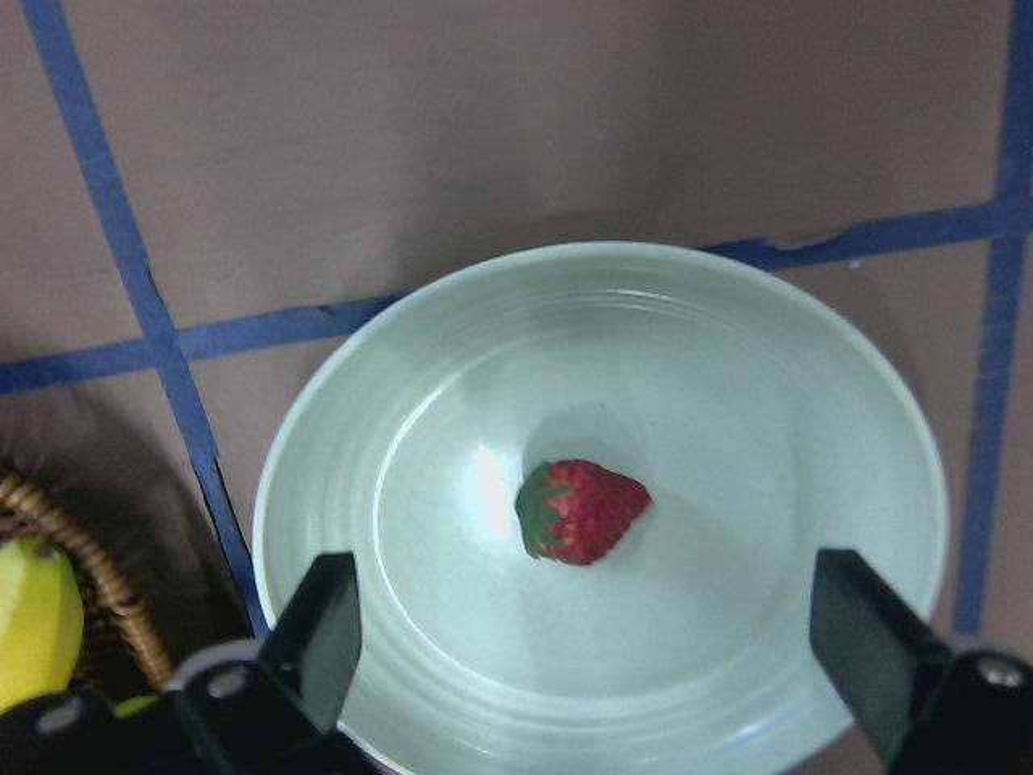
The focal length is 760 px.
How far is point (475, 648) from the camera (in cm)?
24.5
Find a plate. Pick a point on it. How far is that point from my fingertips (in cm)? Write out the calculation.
Where the fingertips would meet: pixel (583, 567), depth ~ 15.9 cm
Plate: pixel (675, 367), depth ~ 20.5 cm
Forward = object depth - fingertip depth = 20.5 - 15.9 = 4.6 cm
Right of the fingertips ~ 2.8 cm
Down from the fingertips ~ -4.3 cm
Total distance = sqrt(forward**2 + right**2 + down**2) = sqrt(4.6**2 + 2.8**2 + (-4.3)**2) = 6.9 cm
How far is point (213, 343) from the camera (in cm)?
21.3
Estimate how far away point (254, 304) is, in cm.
20.8
